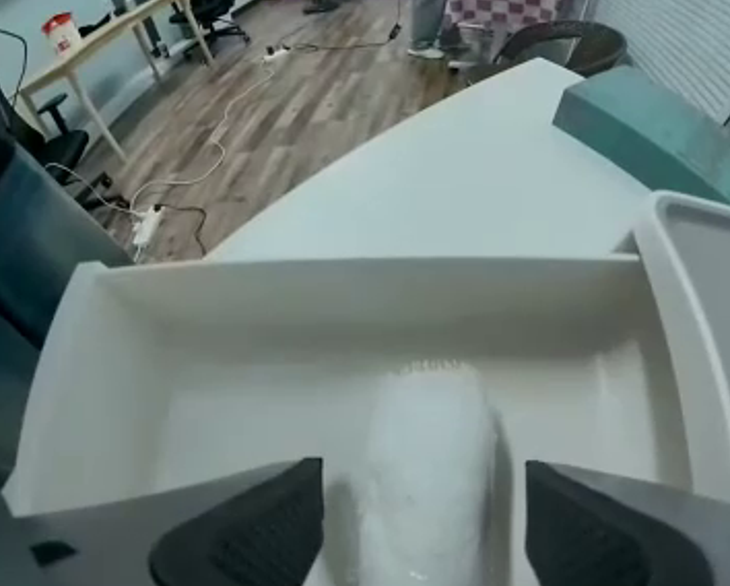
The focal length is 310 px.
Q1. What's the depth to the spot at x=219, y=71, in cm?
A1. Depth: 234.6 cm.

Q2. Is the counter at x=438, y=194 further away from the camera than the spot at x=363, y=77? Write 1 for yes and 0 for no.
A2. 0

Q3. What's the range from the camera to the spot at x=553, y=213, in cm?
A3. Around 17.1 cm.

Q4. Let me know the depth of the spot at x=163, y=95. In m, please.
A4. The camera is 2.306 m from the spot at x=163, y=95.

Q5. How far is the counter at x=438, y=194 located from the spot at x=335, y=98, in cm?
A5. That's roughly 199.7 cm.

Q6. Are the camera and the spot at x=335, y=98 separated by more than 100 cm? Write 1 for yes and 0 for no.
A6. 1

